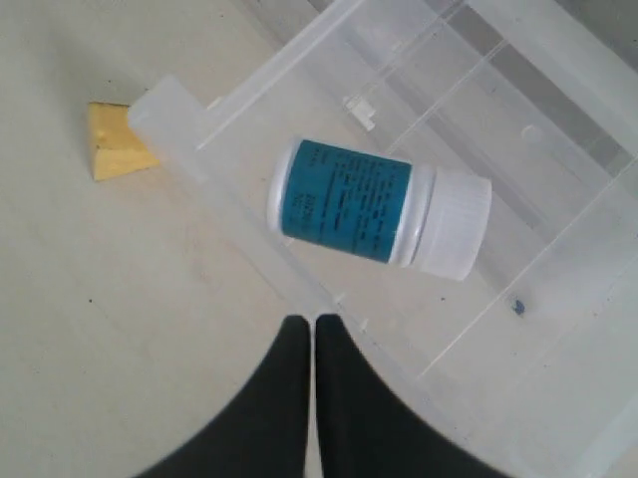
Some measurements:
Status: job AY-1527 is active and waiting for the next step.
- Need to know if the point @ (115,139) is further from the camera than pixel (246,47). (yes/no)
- No
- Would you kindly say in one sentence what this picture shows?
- The picture shows a view past dark gripper fingers of a white bottle with a blue label lying in a clear plastic bin, with a small yellow object beside the bin.
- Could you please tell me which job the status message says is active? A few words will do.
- Job AY-1527
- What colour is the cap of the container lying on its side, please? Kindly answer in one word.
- White
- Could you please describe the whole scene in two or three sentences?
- A small white bottle with a blue label lies on its side in a clear plastic container on a pale surface. A small yellow block-like object sits just outside the container at the upper left. The dark tips of a gripper reach in from the bottom of the view.
